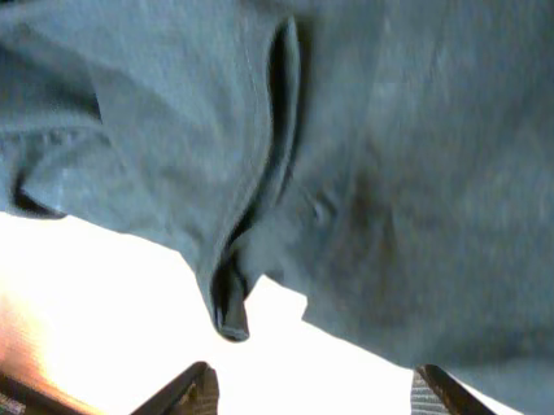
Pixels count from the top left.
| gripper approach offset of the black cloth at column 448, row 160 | 65 mm |
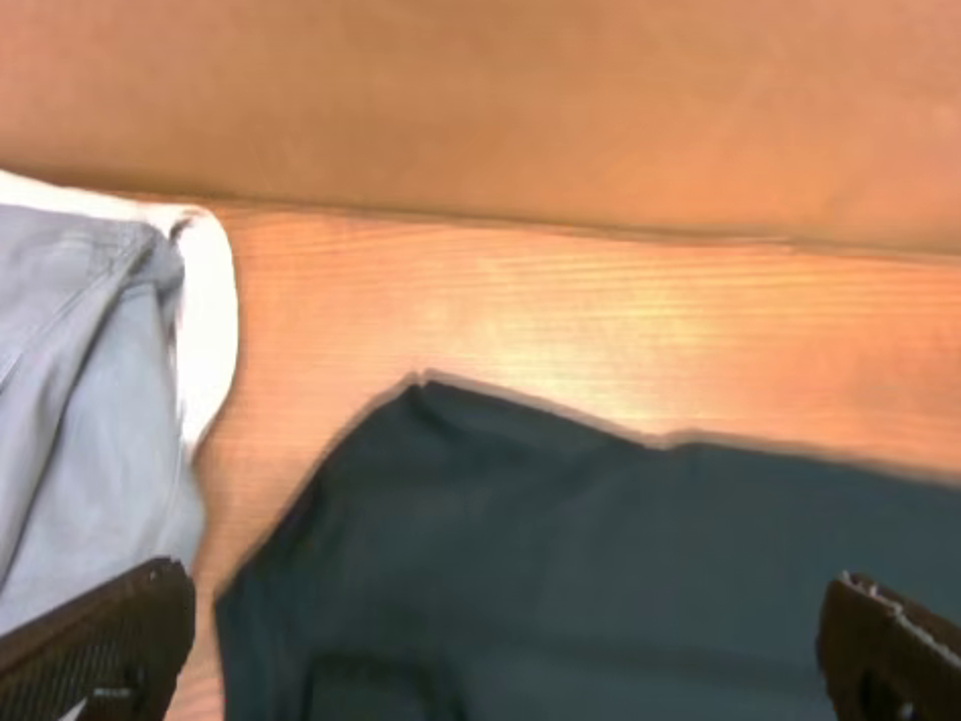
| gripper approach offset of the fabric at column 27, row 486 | 145 mm |
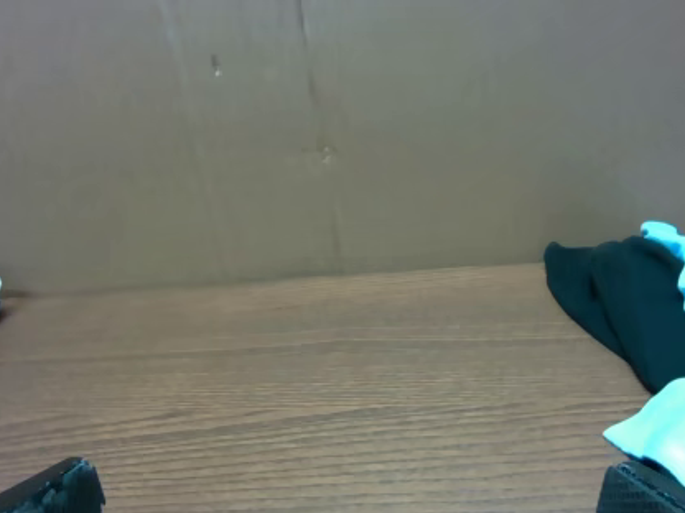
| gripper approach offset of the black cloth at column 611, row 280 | 368 mm |
